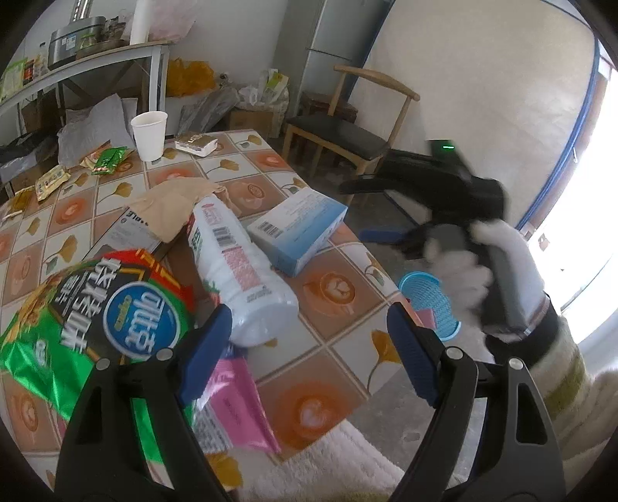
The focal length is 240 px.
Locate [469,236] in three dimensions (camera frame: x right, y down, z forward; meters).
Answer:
(0.132, -0.008, 0.166)

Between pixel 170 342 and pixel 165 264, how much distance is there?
126 millimetres

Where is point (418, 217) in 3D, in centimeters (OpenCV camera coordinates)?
(64.0, -16.8, 129.9)

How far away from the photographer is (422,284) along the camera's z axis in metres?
0.743

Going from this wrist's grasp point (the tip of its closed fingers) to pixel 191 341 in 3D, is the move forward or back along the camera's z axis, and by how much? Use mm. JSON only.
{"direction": "back", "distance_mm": 51}

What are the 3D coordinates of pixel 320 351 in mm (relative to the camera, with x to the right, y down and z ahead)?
(9, 98, 206)

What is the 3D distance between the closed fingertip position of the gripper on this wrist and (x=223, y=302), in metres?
0.073

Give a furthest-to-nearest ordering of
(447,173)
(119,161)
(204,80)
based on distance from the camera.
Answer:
(204,80) → (119,161) → (447,173)

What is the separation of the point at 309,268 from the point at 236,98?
134.3 cm

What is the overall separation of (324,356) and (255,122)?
4.940 feet

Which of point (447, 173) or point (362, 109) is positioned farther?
point (362, 109)

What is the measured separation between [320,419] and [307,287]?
140 mm

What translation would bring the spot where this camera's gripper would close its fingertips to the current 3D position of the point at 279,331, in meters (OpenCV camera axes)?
(-0.027, 0.038, 0.062)

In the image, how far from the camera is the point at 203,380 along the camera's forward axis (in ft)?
0.243

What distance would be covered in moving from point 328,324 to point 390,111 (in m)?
1.499

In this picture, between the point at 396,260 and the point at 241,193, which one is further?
the point at 396,260

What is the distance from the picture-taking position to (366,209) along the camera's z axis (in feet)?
4.256

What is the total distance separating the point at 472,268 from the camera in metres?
0.153

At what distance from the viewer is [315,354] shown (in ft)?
0.664

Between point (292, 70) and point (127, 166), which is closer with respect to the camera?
point (127, 166)

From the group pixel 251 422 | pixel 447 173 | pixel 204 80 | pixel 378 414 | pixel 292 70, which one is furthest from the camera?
pixel 292 70

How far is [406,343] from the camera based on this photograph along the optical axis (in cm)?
9.0

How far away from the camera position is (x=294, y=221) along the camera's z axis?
273 mm

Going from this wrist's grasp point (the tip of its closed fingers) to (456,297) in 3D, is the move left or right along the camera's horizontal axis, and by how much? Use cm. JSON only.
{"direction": "right", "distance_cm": 11.6}

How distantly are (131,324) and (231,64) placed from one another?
2206 mm

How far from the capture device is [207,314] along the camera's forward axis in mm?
203

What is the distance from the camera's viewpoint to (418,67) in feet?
3.356
